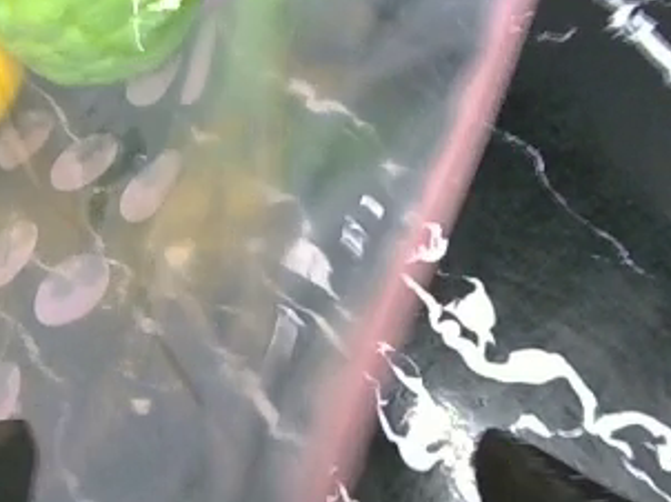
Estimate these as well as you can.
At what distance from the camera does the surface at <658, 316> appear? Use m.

0.309 m

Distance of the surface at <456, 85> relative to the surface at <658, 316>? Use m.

0.109 m

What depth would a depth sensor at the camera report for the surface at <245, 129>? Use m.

0.325 m

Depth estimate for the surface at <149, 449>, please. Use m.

0.305 m

